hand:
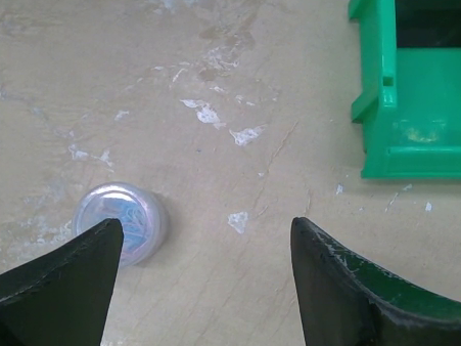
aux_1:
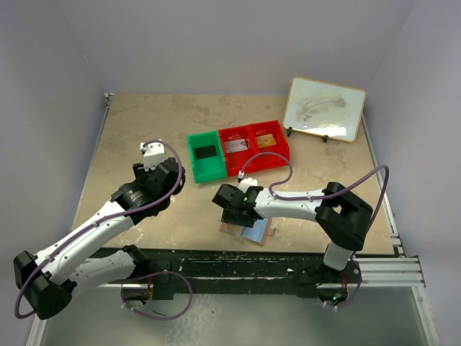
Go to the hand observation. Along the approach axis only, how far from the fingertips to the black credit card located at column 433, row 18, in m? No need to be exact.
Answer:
0.23 meters.
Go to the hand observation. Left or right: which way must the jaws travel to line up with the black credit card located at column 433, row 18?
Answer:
Right.
